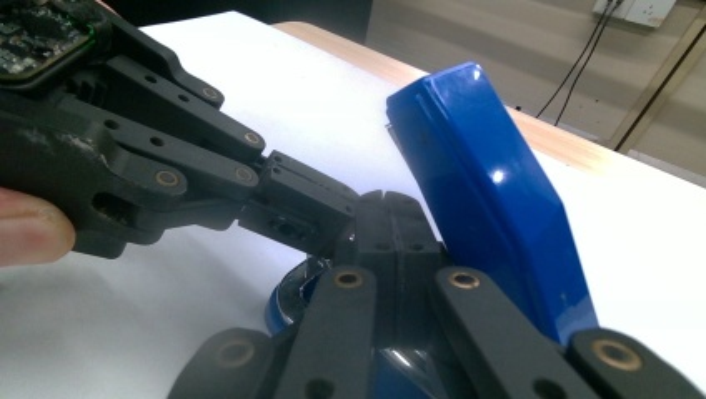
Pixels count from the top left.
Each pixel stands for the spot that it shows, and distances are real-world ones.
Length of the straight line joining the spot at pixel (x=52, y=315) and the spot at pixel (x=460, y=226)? I get 6.1 in.
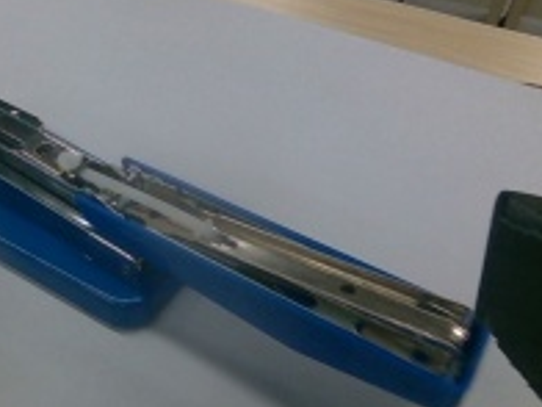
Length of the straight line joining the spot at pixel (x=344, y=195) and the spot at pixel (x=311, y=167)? I get 0.8 in.
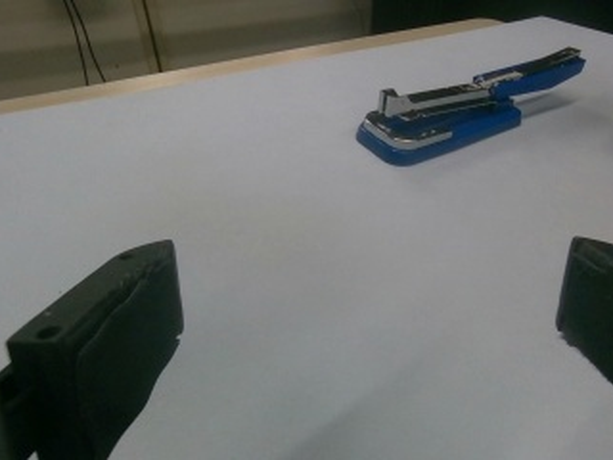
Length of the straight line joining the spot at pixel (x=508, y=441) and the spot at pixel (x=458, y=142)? I get 8.1 in.
